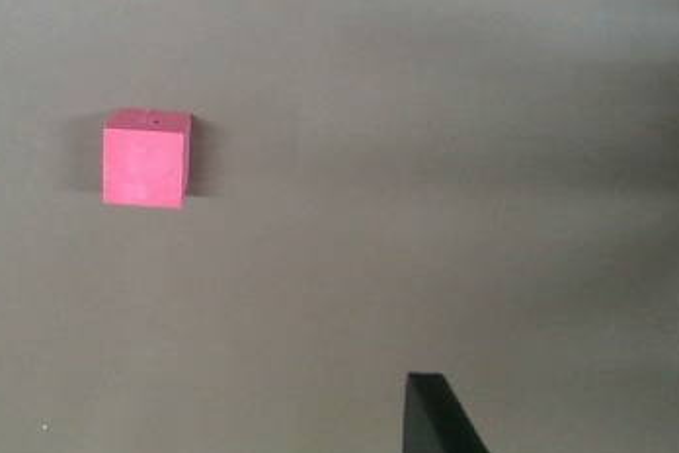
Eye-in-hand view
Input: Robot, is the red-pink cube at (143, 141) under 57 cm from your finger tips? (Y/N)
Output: Y
